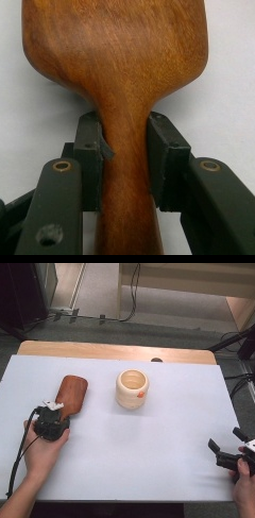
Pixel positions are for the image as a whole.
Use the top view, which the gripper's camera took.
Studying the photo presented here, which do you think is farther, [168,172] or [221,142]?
[221,142]

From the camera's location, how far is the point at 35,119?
0.115 m

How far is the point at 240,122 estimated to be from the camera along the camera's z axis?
12.9 cm

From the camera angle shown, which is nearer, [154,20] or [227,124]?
[154,20]

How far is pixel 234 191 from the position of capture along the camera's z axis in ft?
0.218

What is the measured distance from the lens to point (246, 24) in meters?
0.158

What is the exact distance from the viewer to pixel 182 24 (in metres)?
0.095

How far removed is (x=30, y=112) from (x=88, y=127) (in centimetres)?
4.6

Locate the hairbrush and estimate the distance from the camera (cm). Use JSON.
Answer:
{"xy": [117, 59], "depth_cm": 8.8}

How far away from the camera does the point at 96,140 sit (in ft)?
0.258

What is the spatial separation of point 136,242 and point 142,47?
0.071 meters

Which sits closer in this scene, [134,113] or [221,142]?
[134,113]

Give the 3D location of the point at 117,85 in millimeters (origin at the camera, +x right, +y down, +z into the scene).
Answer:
(-4, -16, 88)

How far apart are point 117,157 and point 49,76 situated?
0.041 metres

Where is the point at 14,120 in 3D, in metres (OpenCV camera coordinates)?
(-0.059, -0.004, 0.113)

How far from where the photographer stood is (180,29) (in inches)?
3.71

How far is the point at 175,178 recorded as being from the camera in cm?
8.0

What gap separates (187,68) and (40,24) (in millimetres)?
59
